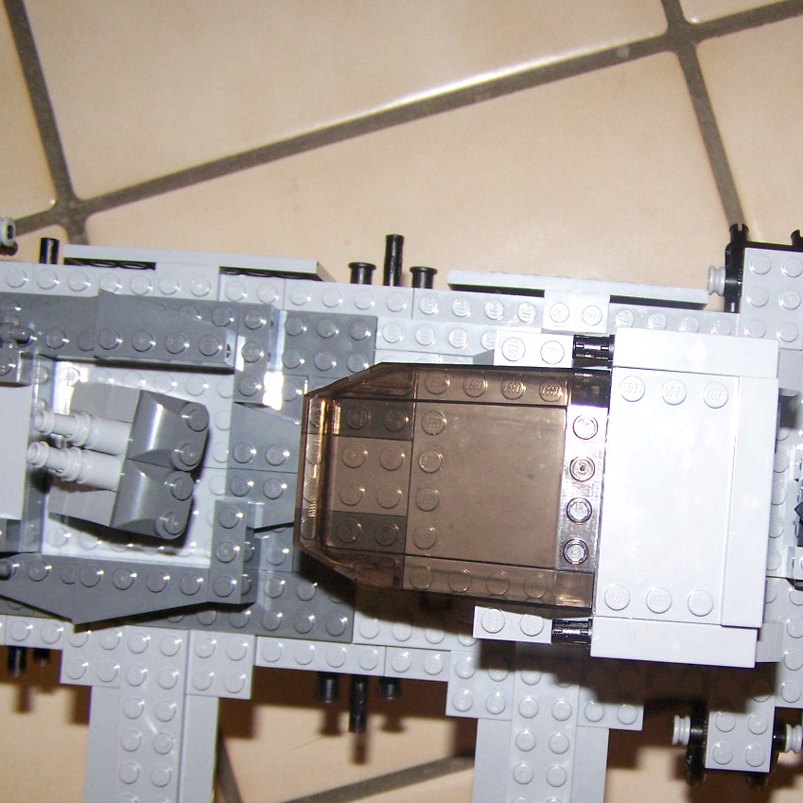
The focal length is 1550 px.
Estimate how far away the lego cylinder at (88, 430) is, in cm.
36.1
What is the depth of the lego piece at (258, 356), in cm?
37.6
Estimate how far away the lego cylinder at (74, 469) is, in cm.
36.1
